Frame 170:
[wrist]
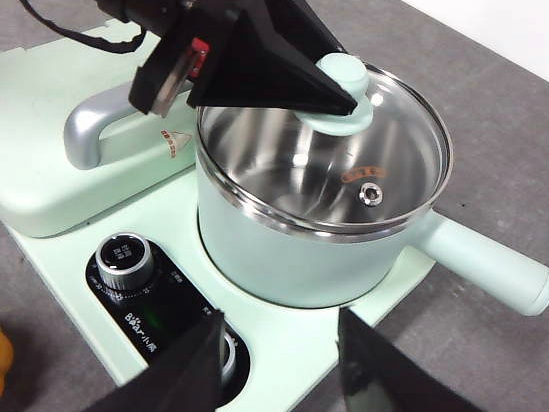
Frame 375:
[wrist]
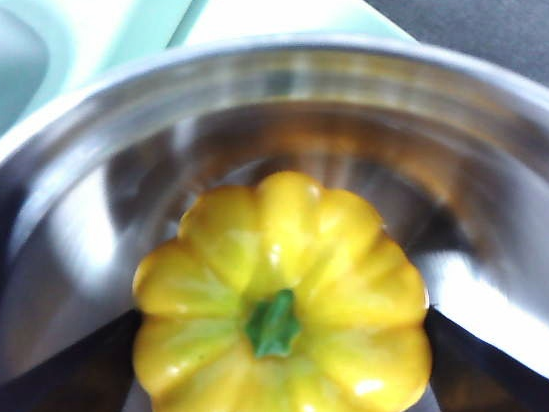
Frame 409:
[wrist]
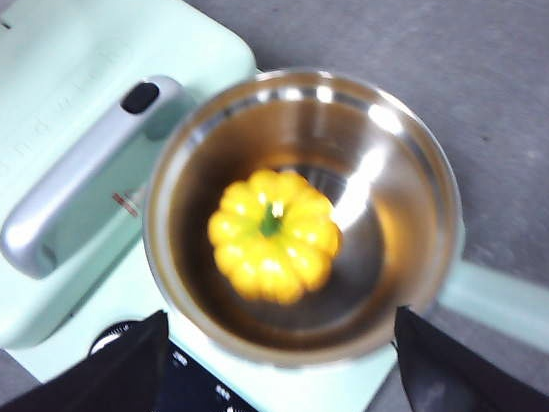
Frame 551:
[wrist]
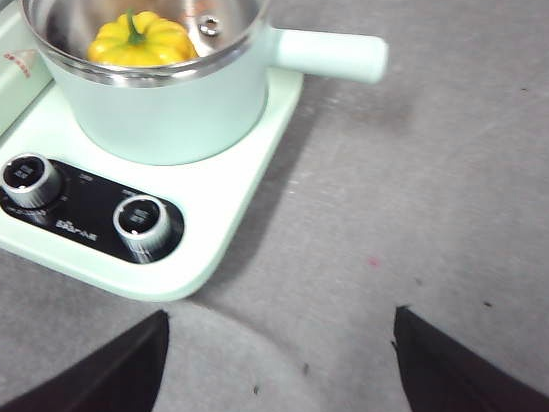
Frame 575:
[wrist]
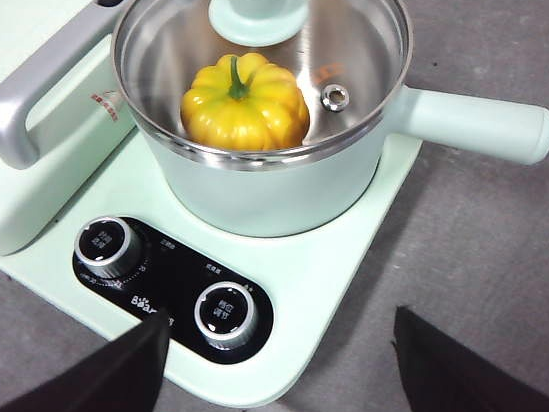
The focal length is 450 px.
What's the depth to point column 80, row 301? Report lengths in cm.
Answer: 26.8
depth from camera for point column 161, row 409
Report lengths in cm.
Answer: 28.9
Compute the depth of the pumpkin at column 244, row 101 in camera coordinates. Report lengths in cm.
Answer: 27.0
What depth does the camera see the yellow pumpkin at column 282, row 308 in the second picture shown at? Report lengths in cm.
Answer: 10.1
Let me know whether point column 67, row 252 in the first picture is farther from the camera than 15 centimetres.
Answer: yes
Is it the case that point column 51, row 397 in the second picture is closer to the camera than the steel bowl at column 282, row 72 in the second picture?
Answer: yes
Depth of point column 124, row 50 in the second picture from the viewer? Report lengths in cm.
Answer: 12.8
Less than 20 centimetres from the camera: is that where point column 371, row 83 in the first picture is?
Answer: no
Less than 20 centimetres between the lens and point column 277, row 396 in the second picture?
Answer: yes
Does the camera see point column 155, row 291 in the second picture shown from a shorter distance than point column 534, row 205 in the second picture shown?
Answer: yes
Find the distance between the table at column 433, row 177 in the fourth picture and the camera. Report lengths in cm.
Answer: 40.3
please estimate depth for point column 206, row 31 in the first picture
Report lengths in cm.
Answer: 20.5
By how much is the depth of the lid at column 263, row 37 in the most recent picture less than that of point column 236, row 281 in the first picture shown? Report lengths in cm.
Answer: 8.0
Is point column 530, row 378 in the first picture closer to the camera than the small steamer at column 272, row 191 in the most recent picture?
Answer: no
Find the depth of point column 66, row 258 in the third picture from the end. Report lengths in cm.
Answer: 26.9
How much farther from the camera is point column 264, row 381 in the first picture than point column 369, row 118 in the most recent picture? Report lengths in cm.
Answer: 5.3
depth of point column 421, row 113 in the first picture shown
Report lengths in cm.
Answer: 28.9
